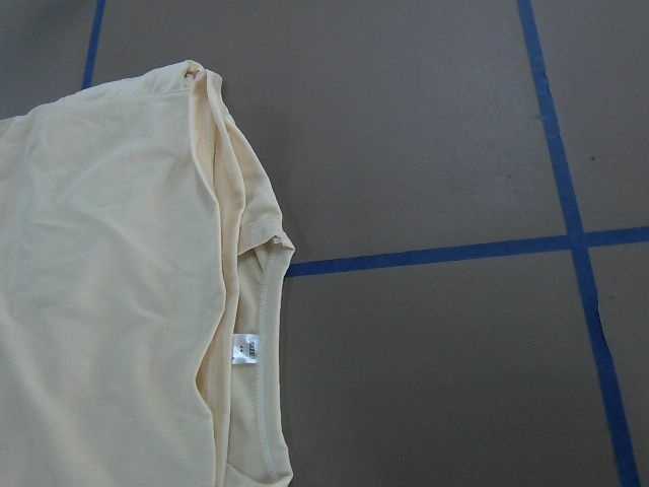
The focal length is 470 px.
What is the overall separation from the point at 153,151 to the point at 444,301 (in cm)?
27.3

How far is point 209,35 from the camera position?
43.8 centimetres

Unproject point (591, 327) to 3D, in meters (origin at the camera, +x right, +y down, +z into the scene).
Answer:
(0.161, 0.052, 0.283)

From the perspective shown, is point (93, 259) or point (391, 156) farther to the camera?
point (93, 259)

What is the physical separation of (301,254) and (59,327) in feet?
0.64

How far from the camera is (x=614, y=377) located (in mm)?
272

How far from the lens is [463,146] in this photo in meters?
0.34

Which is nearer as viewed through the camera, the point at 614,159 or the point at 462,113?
the point at 614,159

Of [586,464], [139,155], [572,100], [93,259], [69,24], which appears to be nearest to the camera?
[586,464]

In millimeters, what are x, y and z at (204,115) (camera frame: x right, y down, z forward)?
(-103, -108, 399)

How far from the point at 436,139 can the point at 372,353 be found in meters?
0.16

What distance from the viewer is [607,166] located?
0.31 m

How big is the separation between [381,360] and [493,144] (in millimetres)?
173

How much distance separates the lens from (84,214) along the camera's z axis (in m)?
0.40

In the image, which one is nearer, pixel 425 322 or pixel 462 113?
pixel 425 322

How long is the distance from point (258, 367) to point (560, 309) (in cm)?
19.9

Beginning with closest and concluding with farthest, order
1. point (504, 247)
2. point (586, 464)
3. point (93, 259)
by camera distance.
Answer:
point (586, 464) < point (504, 247) < point (93, 259)

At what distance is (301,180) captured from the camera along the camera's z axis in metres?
0.36

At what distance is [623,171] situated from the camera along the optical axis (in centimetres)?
31.0

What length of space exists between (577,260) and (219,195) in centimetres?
26.0

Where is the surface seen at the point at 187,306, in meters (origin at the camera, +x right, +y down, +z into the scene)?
(-0.102, 0.048, 0.346)

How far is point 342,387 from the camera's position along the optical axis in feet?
1.00

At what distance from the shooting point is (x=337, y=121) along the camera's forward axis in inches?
14.70
